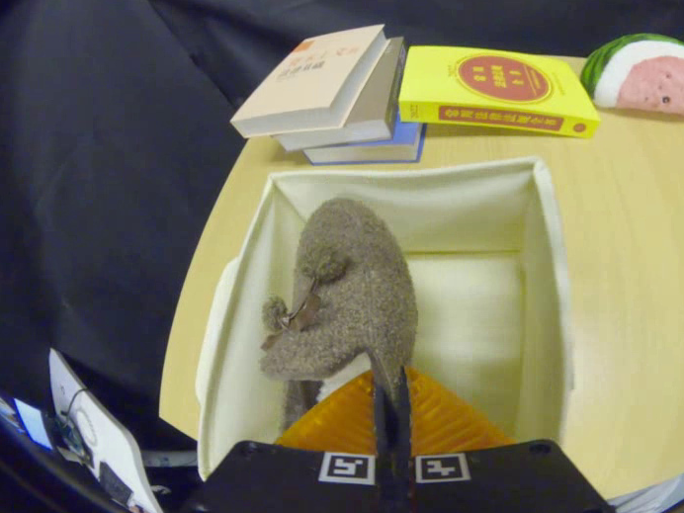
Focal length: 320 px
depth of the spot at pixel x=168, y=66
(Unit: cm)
59.6 cm
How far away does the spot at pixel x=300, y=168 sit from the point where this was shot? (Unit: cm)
45.3 cm
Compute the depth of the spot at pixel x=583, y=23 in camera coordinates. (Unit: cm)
32.9 cm
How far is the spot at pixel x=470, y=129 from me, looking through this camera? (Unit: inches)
14.7 in
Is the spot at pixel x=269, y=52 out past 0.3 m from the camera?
Yes
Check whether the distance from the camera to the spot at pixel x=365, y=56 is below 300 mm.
No
